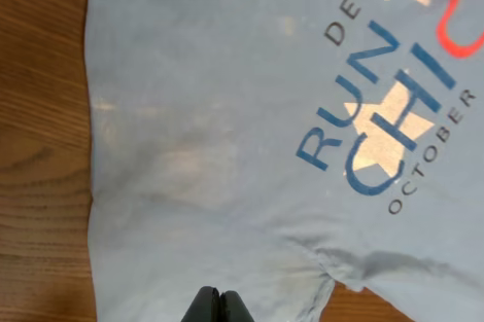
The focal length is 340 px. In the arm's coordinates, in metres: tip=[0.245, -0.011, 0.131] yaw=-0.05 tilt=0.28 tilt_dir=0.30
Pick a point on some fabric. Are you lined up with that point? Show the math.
Fabric: pixel (320, 127)
Spot straight below the gripper: (163, 161)
Gap right in the picture ≈ 0.116 m
Gap up in the picture ≈ 0.019 m
Picture right, in the arm's axes = (cos(yaw), sin(yaw)) = (cos(-0.05), sin(-0.05)) = (0.999, -0.050)
Picture up, in the arm's axes = (-sin(yaw), cos(yaw)) = (0.050, 0.999)
Move = gap right × picture right + gap up × picture up = 0.116 × (0.999, -0.050) + 0.019 × (0.050, 0.999) = (0.117, 0.013) m
Target = tip + move = (0.245, -0.011) + (0.117, 0.013) = (0.362, 0.002) m
Distance to move = √(0.117² + 0.013²) = 0.118 m
Lined up (within 0.02 m)? 0.118 ≥ 0.02, so no
